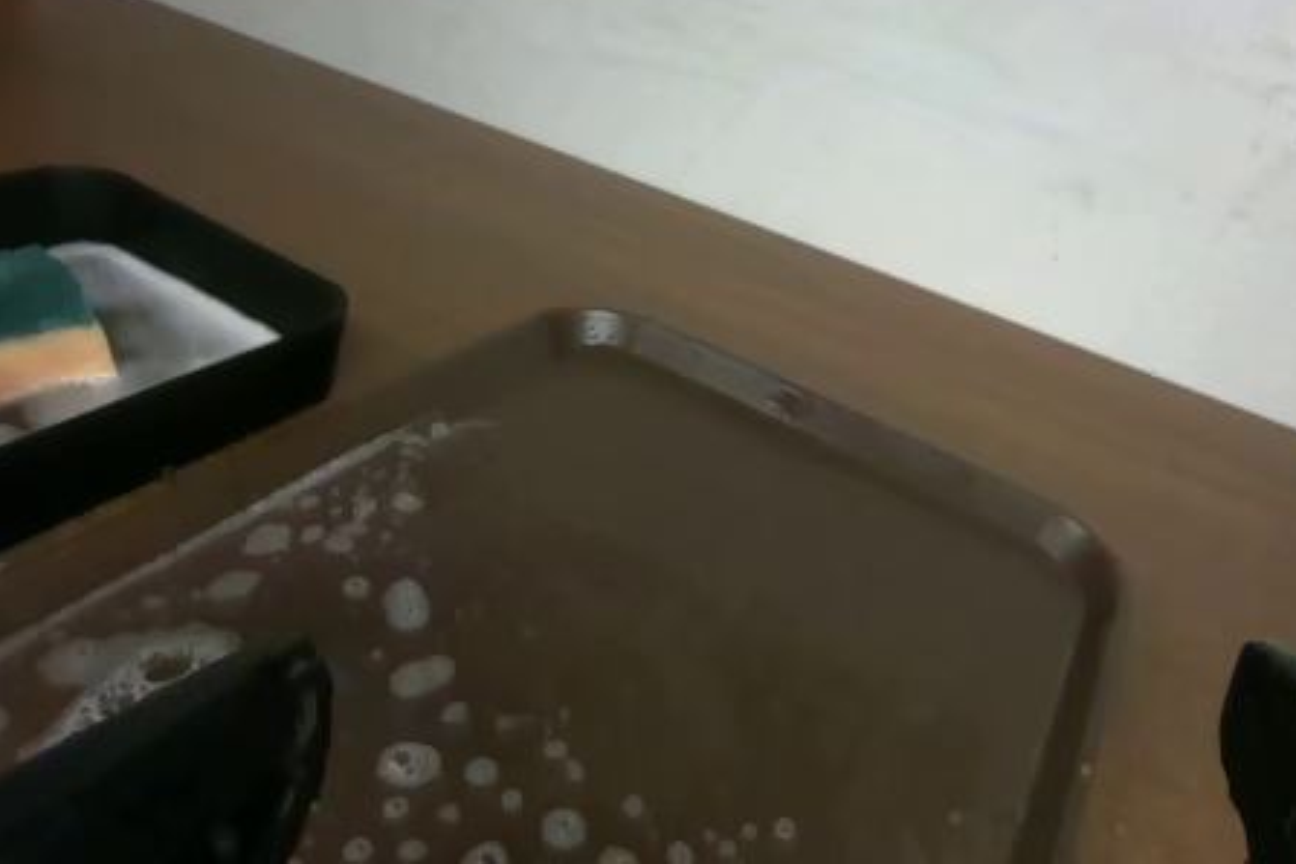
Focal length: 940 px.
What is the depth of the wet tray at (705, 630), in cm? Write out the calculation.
True size ~ 36.4 cm
Opposite edges: (105, 587), (1111, 587)
Size in pixels = 1111 - 105 = 1006 px
Distance = focal length * true size / size in pixels = 940 * 36.4 / 1006 = 34.0 cm
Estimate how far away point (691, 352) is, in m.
0.48
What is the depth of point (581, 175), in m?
0.69
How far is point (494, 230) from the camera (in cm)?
57.8
